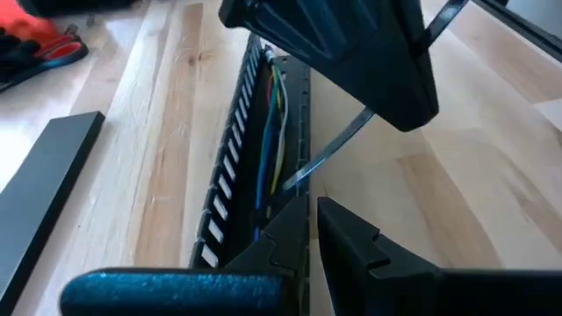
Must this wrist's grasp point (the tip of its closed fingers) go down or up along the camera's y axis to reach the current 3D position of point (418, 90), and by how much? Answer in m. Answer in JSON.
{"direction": "up", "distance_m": 0.041}

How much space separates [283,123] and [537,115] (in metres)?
0.19

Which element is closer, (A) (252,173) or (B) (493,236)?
(B) (493,236)

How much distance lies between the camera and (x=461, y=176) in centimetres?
18.0

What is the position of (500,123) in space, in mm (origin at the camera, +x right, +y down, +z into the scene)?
(157, -27, 204)

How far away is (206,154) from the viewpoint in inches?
8.69

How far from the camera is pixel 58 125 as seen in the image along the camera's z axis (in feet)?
0.84

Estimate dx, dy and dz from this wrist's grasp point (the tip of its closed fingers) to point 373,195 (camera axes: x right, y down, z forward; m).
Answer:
(0.047, 0.003, 0.070)

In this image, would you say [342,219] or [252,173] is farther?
[252,173]

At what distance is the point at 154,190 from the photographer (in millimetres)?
205

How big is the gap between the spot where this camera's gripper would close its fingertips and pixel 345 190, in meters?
0.08

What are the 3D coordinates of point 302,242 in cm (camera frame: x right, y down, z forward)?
(0.5, 2.0, 6.8)

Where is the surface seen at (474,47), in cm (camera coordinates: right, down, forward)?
(18.0, -10.6, 26.4)

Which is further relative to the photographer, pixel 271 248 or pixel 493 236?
pixel 493 236

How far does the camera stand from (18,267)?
0.17m

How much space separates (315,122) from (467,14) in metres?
0.23

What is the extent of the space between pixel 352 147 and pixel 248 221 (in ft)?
0.30

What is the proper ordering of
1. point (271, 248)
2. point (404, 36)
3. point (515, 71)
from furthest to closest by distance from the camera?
point (515, 71), point (404, 36), point (271, 248)

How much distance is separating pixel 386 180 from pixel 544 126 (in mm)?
122

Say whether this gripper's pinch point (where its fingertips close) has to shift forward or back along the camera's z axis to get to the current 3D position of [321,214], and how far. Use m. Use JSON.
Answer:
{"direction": "back", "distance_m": 0.021}

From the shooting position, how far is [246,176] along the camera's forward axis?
0.649 feet

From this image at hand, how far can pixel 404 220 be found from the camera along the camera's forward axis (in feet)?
0.55

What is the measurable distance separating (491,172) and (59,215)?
0.29 metres

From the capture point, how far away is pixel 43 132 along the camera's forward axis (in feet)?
0.83

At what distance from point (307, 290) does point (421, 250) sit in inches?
2.59

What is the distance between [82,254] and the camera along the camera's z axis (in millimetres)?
179

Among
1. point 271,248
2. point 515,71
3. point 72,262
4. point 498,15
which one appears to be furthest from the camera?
point 498,15
